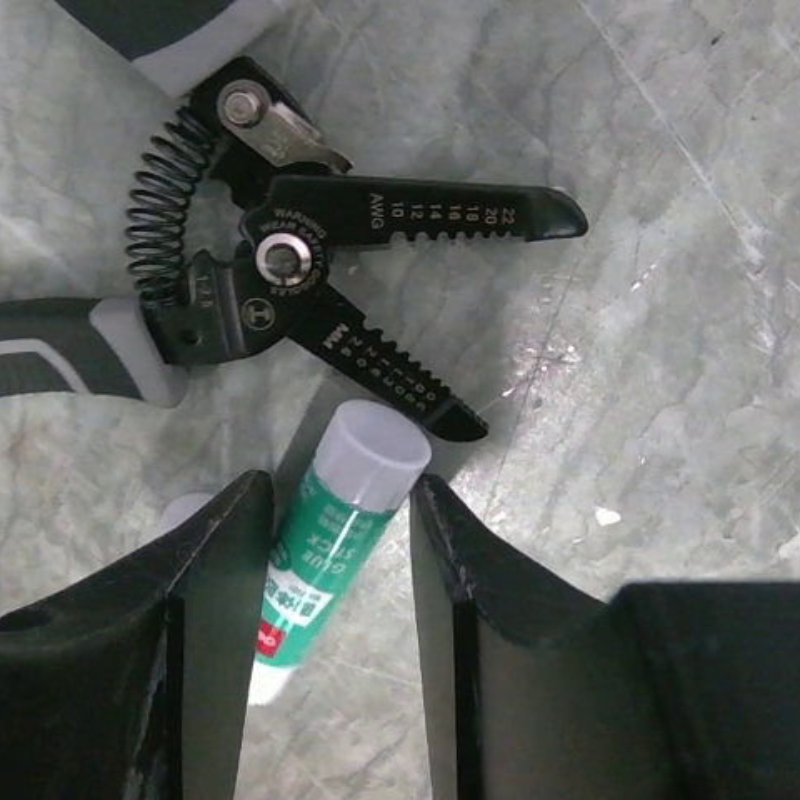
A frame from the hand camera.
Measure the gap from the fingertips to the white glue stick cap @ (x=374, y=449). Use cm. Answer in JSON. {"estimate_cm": 2.1}
